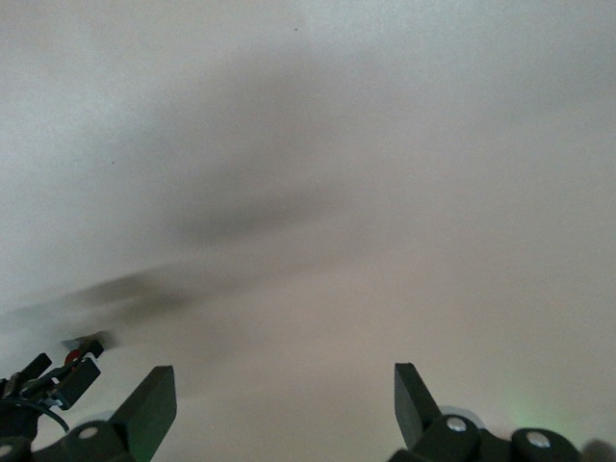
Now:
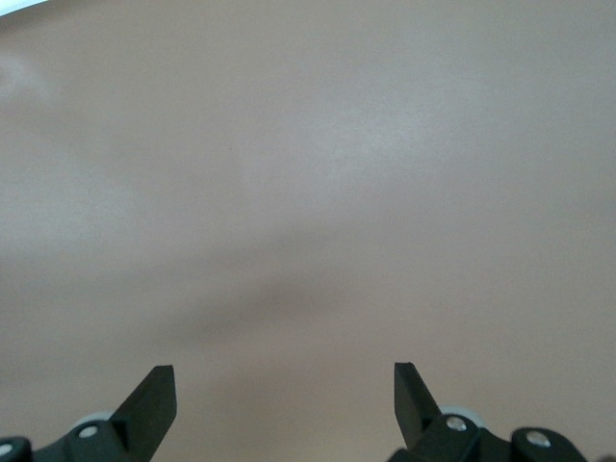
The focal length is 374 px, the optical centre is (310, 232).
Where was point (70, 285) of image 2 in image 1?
[103, 255]
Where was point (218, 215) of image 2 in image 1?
[289, 145]
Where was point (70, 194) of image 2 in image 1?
[65, 135]
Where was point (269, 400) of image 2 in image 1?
[371, 362]
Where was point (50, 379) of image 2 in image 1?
[112, 352]
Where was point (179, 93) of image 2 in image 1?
out of view
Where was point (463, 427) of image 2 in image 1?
on the gripper
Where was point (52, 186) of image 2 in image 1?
[35, 125]
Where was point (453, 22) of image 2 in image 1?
out of view
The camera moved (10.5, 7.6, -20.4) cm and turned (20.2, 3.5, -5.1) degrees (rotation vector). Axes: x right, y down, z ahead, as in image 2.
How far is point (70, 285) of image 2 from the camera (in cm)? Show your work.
In image 1: (103, 255)
Lens distortion: small
Without the rotation = (103, 255) rotated by (-20.2, -3.5, 5.1) degrees = (45, 377)
Parallax in y = 377 - 285 = 92 px
Pixels from centre = 377 - 232 = 145 px
Depth = (focal length * move down - pixels from centre * move ahead) / parallax = (374 * 7.6 - 145 * (-20.4)) / 92 = (2842.4 - (-2958)) / 92 = 5800.4 / 92 = 63.0 cm
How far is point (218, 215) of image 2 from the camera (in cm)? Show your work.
In image 1: (289, 145)
Lens distortion: small
Without the rotation = (289, 145) rotated by (-20.2, -3.5, 5.1) degrees = (268, 276)
Parallax in y = 276 - 215 = 61 px
Pixels from centre = 276 - 232 = 44 px
Depth = (focal length * move down - pixels from centre * move ahead) / parallax = (374 * 7.6 - 44 * (-20.4)) / 61 = (2842.4 - (-897.6)) / 61 = 3740 / 61 = 61.3 cm
